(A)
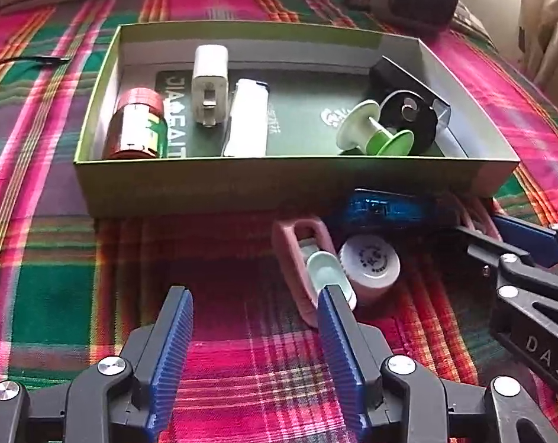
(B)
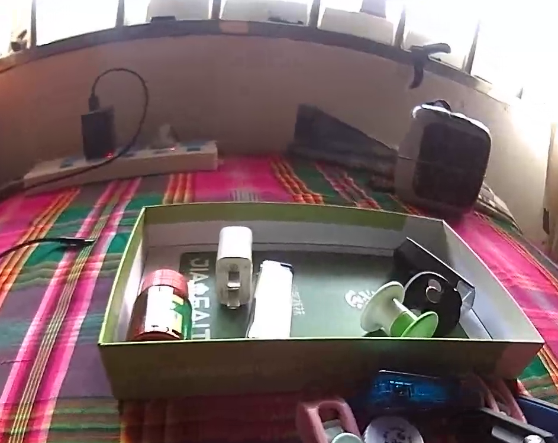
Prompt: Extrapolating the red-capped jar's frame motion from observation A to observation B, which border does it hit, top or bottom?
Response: Bottom.

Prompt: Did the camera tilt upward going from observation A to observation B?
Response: Yes.

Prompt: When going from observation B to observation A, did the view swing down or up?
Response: Down.

